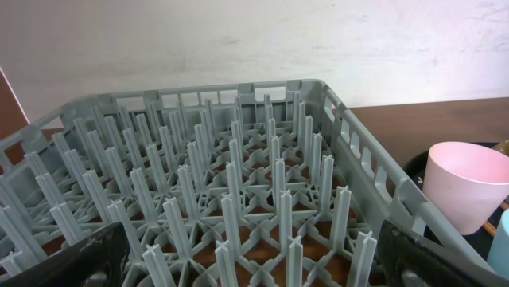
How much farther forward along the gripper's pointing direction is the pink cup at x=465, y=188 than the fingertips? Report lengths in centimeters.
About 13.2 centimeters
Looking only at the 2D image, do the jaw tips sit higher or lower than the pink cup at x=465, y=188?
Lower
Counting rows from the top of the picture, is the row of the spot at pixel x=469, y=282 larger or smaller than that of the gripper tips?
Larger
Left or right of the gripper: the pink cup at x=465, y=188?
Right
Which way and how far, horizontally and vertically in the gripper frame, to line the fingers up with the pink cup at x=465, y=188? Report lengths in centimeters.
Right by 20.3 centimeters and down by 7.4 centimeters
